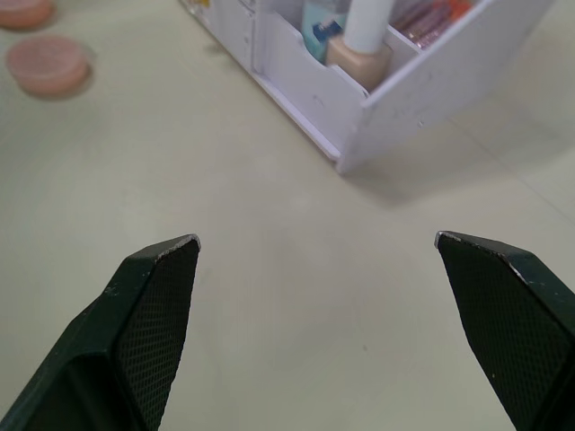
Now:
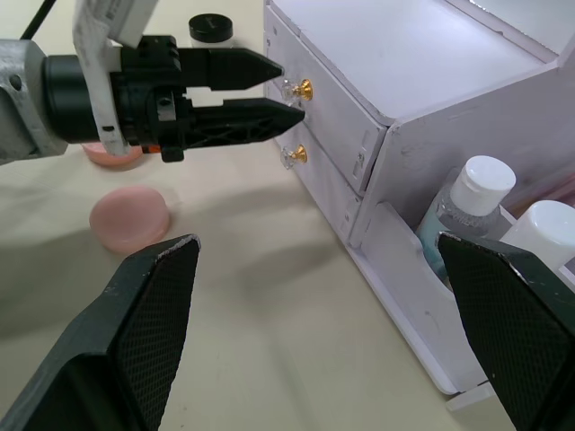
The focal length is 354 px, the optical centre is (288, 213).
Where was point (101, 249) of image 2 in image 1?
[21, 89]
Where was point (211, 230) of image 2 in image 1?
[128, 71]
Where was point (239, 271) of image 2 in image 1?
[158, 98]
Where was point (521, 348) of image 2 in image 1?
on the gripper
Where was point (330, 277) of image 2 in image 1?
[239, 99]
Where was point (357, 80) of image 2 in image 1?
out of view
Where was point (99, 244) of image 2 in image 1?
[17, 86]
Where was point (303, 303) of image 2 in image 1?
[217, 116]
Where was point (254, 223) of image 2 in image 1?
[168, 64]
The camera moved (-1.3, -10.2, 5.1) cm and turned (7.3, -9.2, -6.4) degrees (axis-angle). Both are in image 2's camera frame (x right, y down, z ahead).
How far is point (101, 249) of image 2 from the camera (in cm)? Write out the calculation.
Same point in image 1: (21, 89)
Lens distortion: too large to triangulate
Estimated depth: about 24.7 cm
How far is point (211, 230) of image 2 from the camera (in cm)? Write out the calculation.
Same point in image 1: (128, 71)
Lens distortion: small
Without the rotation = (128, 71) rotated by (-7.3, 9.2, 6.4) degrees = (210, 115)
Parallax in y = 115 - 230 = -115 px
Pixels from centre = 115 - 213 = -98 px
Depth = (focal length * move down - pixels from centre * move ahead) / parallax = (354 * (-10.2) - (-98) * 5.1) / (-115) = (-3610.8 - (-499.8)) / (-115) = -3111 / (-115) = 27.1 cm
